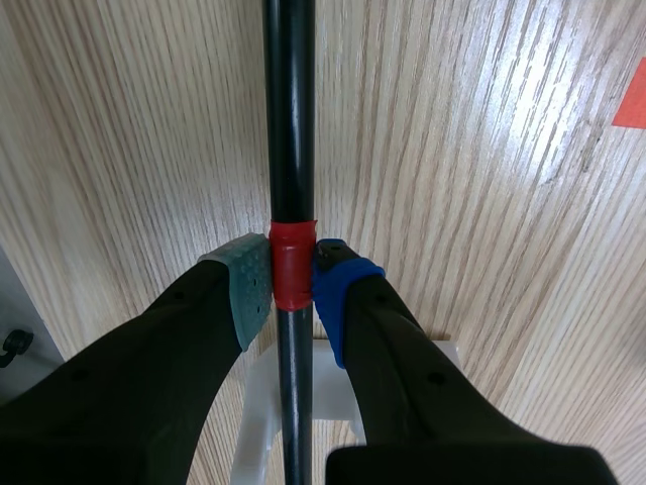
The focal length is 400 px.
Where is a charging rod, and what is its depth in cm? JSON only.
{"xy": [290, 122], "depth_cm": 9.5}
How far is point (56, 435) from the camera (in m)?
0.05
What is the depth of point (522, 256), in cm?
14.3
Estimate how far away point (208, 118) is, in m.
0.12
